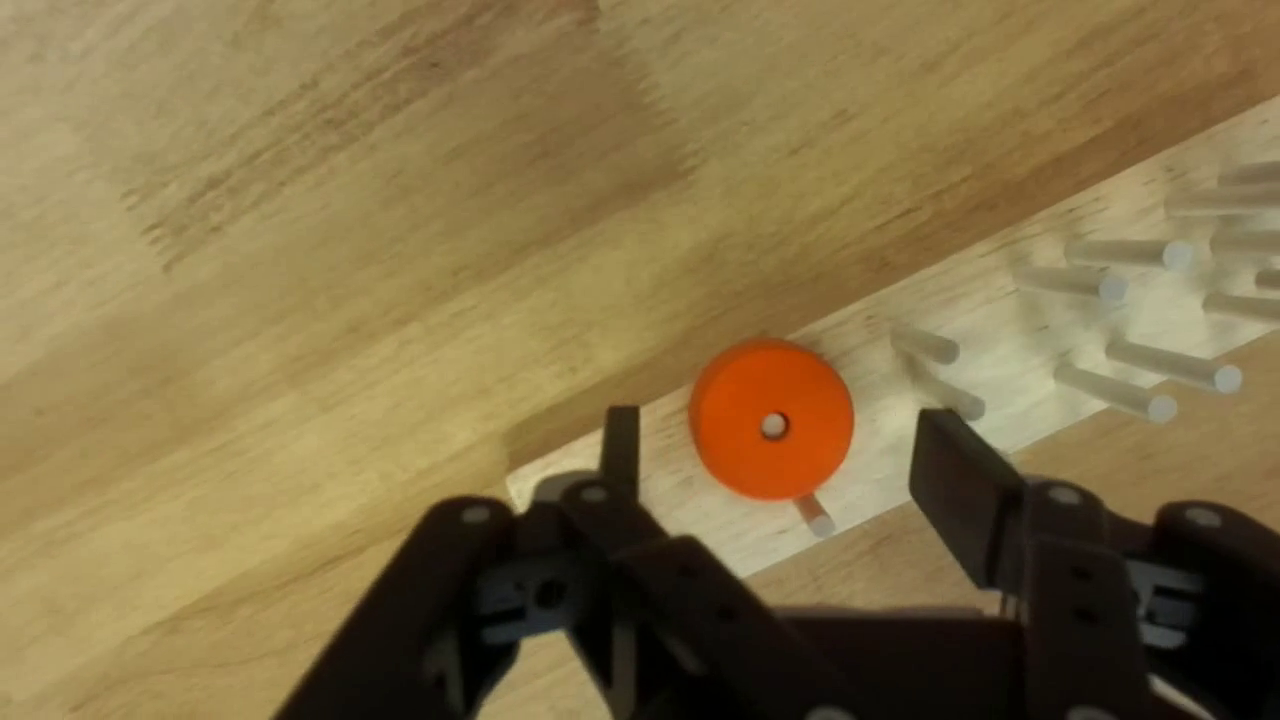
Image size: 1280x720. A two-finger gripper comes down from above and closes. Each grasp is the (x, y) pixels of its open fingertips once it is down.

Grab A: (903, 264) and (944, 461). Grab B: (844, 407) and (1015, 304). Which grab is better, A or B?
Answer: A

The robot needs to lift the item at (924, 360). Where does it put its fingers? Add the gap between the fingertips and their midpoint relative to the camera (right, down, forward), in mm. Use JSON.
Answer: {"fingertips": [[911, 444], [952, 279]], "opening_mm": 42, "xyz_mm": [72, 0, 183]}

